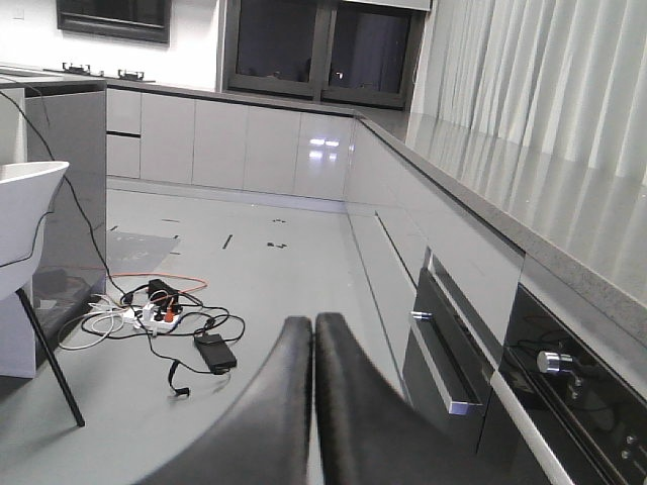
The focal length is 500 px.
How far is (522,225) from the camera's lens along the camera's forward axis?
0.872 metres

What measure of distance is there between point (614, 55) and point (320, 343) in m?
2.039

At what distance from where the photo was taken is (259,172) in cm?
383.5

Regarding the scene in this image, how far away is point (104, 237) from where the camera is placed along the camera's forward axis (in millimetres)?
2124

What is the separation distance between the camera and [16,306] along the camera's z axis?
1.537 m

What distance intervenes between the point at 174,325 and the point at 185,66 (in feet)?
9.131

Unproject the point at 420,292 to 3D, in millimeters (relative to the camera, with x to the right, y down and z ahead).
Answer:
(333, 222, 1542)

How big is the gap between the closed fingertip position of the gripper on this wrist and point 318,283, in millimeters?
2468

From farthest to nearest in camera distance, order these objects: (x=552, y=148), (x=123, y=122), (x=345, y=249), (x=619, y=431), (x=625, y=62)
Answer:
(x=123, y=122) > (x=345, y=249) > (x=552, y=148) > (x=625, y=62) > (x=619, y=431)

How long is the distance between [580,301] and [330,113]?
10.316 feet

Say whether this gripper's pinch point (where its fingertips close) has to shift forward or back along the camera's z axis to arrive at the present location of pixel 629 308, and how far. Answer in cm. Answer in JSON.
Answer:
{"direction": "forward", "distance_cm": 47.4}

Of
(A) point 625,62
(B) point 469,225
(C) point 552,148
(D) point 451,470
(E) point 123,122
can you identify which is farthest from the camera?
(E) point 123,122

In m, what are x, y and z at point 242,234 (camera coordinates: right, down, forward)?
(-0.444, 0.092, 3.168)

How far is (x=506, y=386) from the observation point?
854mm

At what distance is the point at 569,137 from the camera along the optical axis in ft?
6.364

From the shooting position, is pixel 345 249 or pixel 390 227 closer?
pixel 390 227

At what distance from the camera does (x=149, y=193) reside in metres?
3.855

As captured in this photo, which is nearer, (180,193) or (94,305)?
(94,305)

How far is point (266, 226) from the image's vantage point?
338.6cm

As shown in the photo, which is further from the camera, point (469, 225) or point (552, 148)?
point (552, 148)

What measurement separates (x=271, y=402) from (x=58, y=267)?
1927 mm

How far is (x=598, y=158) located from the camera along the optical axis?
5.652 feet

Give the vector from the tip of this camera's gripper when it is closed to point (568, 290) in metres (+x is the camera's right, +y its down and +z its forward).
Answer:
(0.367, 0.070, 0.602)

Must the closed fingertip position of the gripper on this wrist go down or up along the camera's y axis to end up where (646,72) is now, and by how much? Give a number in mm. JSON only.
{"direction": "up", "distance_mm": 484}

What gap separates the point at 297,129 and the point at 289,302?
1.761 m

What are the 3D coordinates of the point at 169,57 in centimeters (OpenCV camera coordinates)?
(-116.6, -133.7, 410.6)

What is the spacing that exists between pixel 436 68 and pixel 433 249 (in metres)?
2.909
